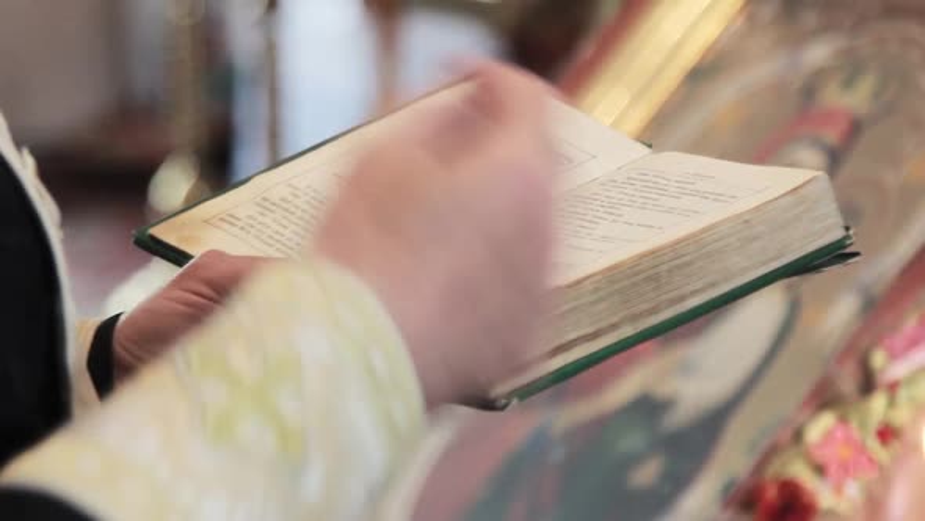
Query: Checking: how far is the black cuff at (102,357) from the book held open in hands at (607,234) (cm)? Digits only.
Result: 22.2
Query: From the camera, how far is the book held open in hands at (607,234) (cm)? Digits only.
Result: 71.7
